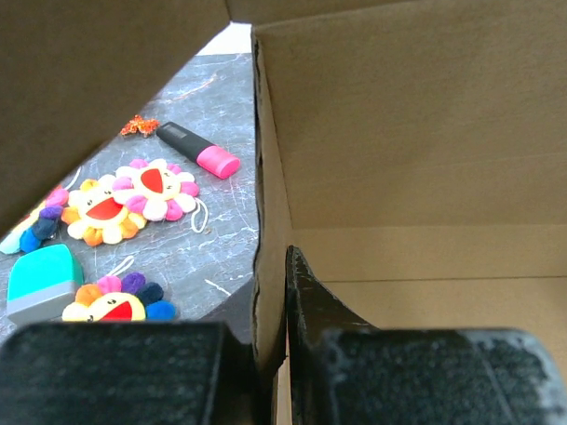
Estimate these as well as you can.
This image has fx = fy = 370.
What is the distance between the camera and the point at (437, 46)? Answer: 13.6 centimetres.
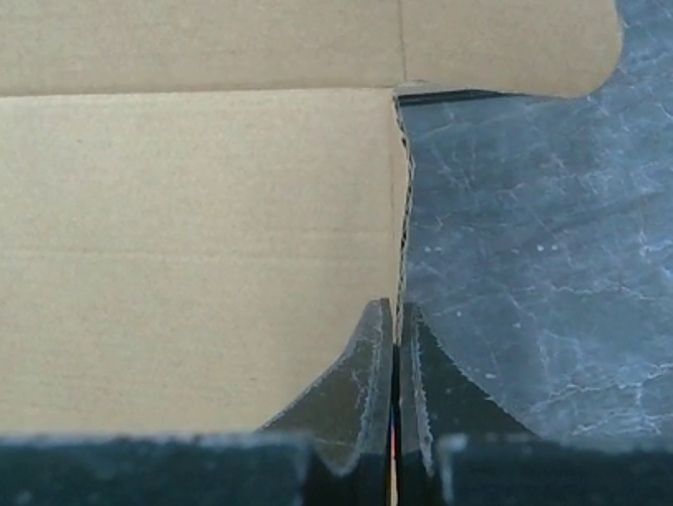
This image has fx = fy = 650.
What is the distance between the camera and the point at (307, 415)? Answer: 8.7 centimetres.
